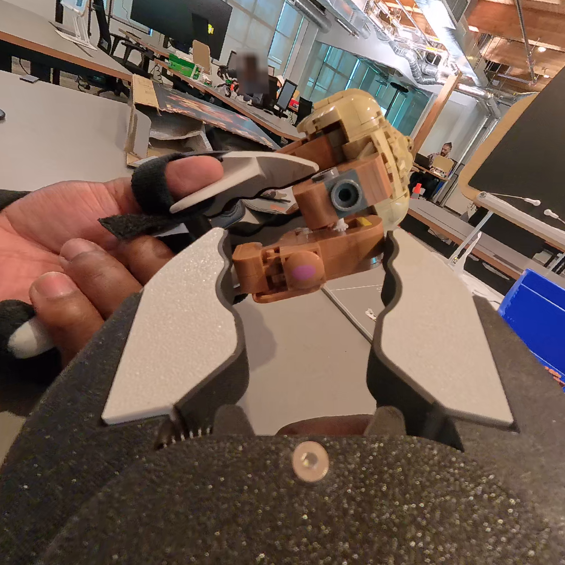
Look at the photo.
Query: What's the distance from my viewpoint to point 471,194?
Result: 58.6 cm
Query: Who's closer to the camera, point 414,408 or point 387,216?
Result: point 414,408
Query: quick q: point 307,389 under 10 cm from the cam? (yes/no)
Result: no
